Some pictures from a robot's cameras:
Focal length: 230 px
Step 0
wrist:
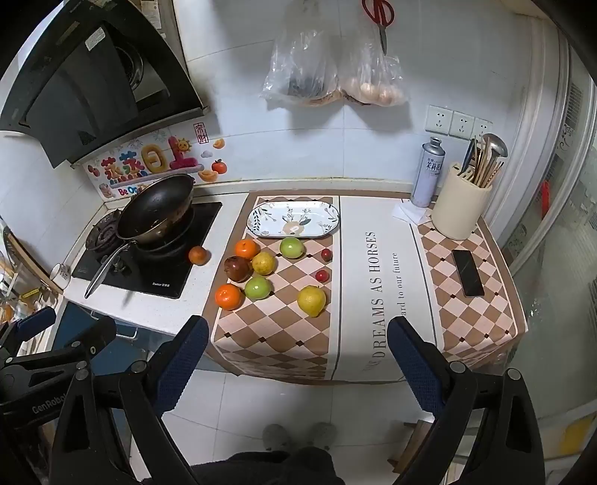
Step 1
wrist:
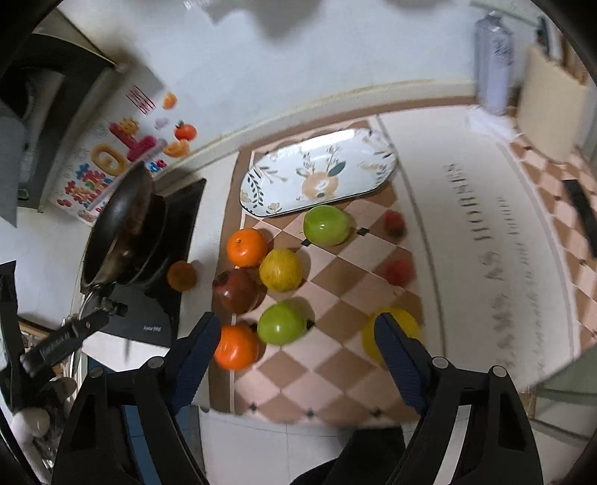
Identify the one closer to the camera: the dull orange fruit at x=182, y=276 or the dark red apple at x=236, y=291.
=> The dark red apple
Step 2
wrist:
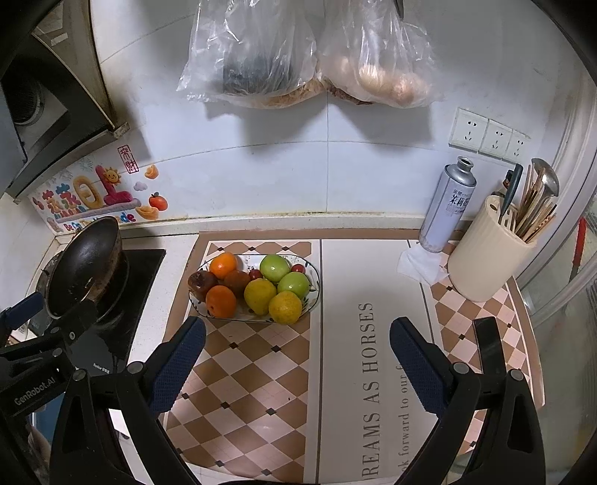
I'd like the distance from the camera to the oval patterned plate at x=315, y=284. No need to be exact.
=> About 458 mm
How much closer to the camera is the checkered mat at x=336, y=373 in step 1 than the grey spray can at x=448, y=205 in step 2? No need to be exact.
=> 148 mm
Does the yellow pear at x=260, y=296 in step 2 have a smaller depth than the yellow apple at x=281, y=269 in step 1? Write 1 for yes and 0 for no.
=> 0
